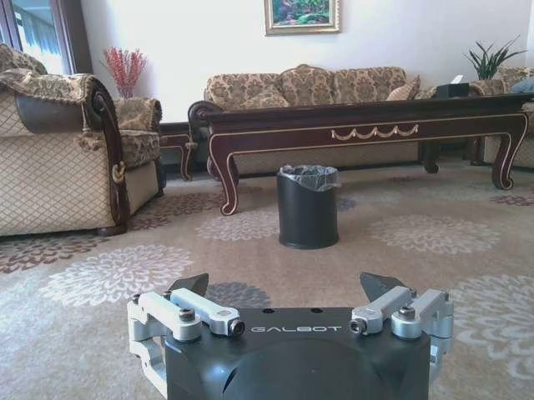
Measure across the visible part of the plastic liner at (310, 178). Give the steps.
True size ~ 16.3 cm
Endpoints: (289, 178), (338, 178)
Size in the image = 338 - 289 = 49 px
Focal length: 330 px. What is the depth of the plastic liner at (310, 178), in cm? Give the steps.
Depth = focal length * true size / size in the image = 330 * 16.3 / 49 = 109.8 cm
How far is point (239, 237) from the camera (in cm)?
133.2
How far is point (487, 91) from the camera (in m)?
2.50
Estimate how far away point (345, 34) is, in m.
3.51
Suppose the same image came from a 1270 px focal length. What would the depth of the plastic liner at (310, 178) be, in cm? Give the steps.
Depth = focal length * true size / size in the image = 1270 * 16.3 / 49 = 422.5 cm
